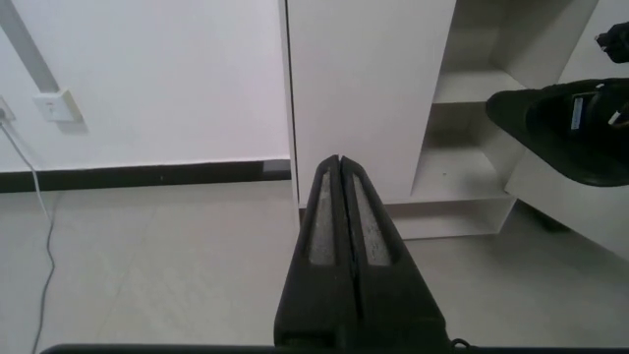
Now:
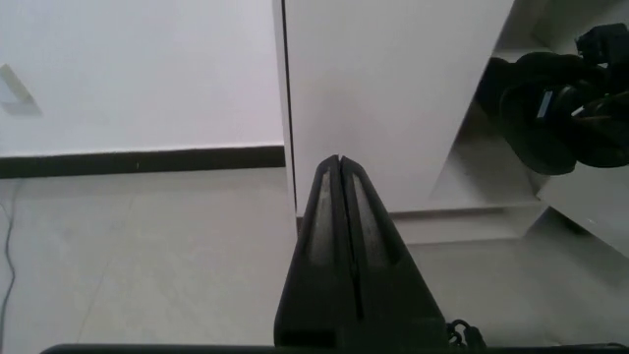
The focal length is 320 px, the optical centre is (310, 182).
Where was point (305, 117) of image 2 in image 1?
[304, 117]
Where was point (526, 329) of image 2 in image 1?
[503, 305]
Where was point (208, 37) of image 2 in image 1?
[228, 68]
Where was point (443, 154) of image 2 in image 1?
[416, 149]
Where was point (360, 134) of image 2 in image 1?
[348, 131]
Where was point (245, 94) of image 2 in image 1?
[255, 114]
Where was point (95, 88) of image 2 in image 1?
[134, 110]
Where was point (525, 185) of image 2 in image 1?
[494, 179]
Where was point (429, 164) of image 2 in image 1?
[406, 158]
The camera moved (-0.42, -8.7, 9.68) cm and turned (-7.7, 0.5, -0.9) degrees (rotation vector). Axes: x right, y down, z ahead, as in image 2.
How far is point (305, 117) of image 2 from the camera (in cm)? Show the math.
Match in image 1: (304, 117)
Lens distortion: small
With the camera's turn undone = (304, 117) rotated by (7.7, -0.5, 0.9) degrees = (302, 71)
Disparity in y = 71 - 117 = -46 px
Pixels from centre = 71 - 182 = -111 px
Depth = (focal length × move down - pixels from centre × move ahead) / disparity = (320 × (-8.7) - (-111) × 9.68) / (-46) = (-2784 - (-1074.48)) / (-46) = -1709.52 / (-46) = 37.2 cm
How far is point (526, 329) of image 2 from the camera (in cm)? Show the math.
Match in image 1: (503, 305)
Lens distortion: small
With the camera's turn undone = (503, 305) rotated by (7.7, -0.5, 0.9) degrees = (490, 260)
Disparity in y = 260 - 329 = -69 px
Pixels from centre = 260 - 182 = 78 px
Depth = (focal length × move down - pixels from centre × move ahead) / disparity = (320 × (-8.7) - 78 × 9.68) / (-69) = (-2784 - 755.04) / (-69) = -3539.04 / (-69) = 51.3 cm
